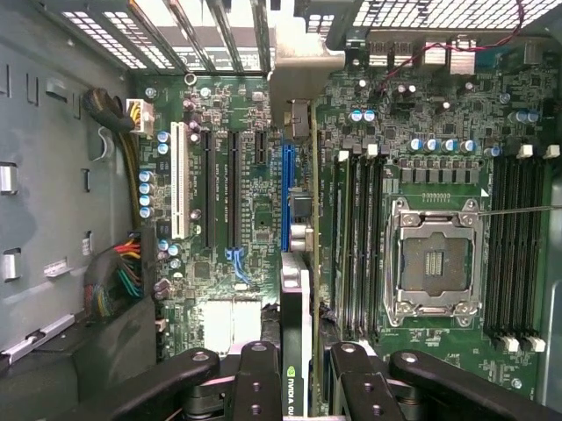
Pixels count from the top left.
How far does the point at (551, 244) lie from the point of view of this shot (cm)? Answer: 26.8 centimetres
What is the distance between the point at (362, 43) and the green motherboard located at (229, 175), measured point to point (cm)? Answer: 13.3 centimetres
Distance of the point at (135, 239) from the lens (cm)? Answer: 24.7 centimetres
Which is nearest the camera out of the green motherboard located at (229, 175) and the gpu located at (296, 294)? Answer: the gpu
Along the viewing direction, how far away is the CPU socket located at (435, 264) (cm)? Answer: 27.0 centimetres
